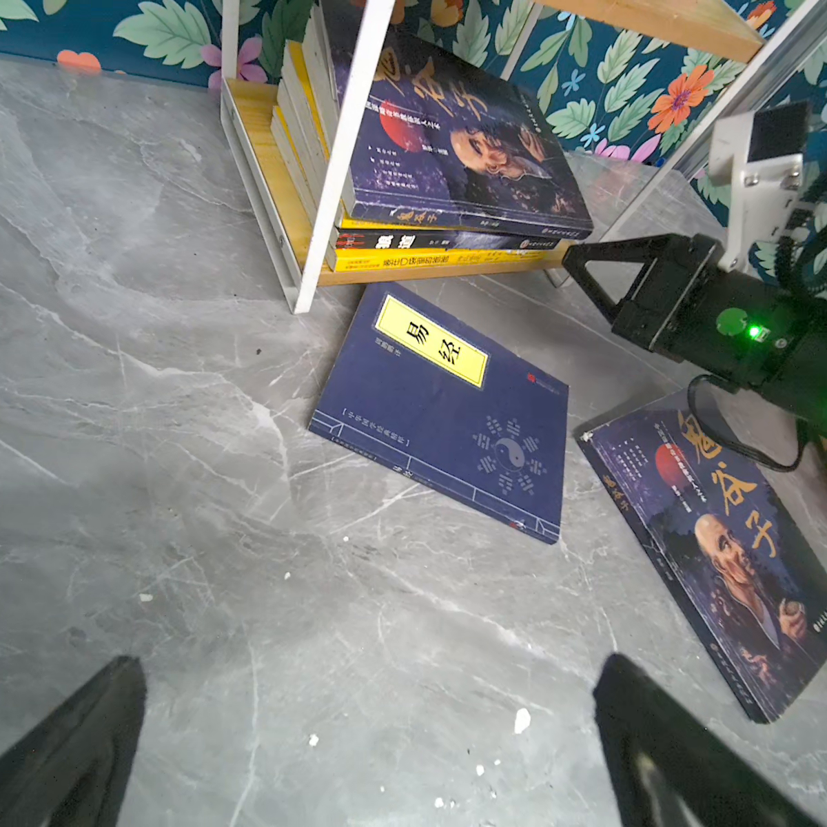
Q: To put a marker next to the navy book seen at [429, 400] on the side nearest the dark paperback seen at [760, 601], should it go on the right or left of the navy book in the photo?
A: right
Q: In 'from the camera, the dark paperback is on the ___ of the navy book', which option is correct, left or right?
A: right
